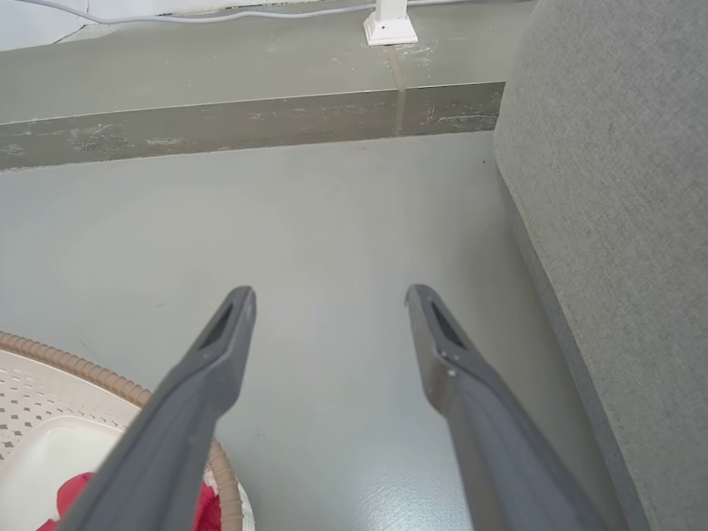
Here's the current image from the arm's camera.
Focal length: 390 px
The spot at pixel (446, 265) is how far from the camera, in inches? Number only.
16.9
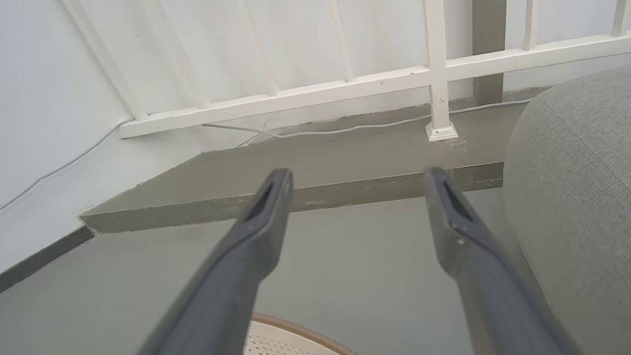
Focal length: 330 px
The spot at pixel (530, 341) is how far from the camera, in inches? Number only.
2.2
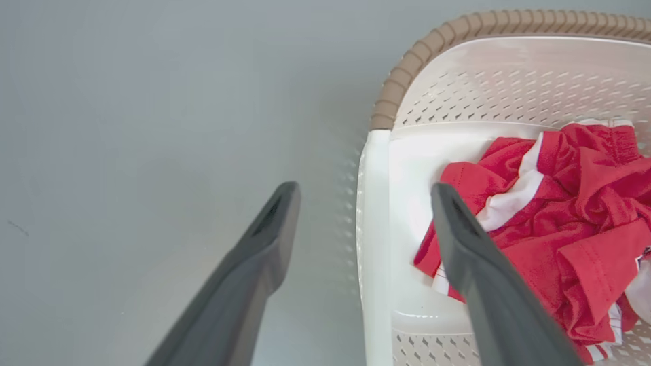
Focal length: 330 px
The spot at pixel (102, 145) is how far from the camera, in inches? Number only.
9.9
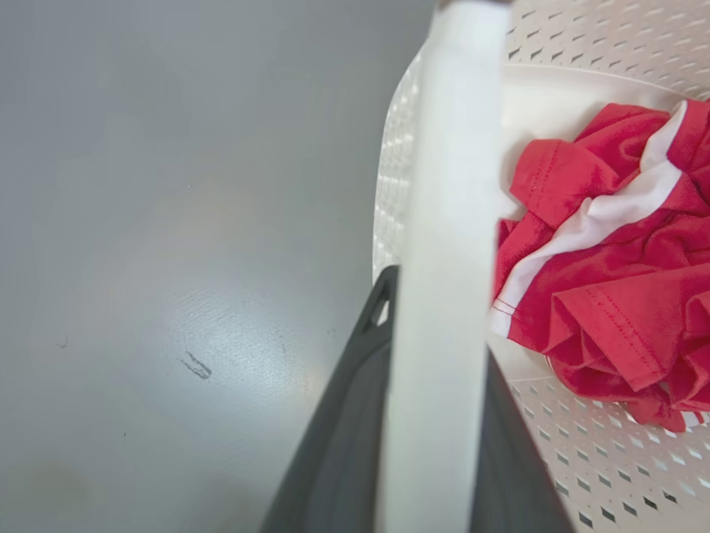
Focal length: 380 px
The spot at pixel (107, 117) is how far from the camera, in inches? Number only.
7.2
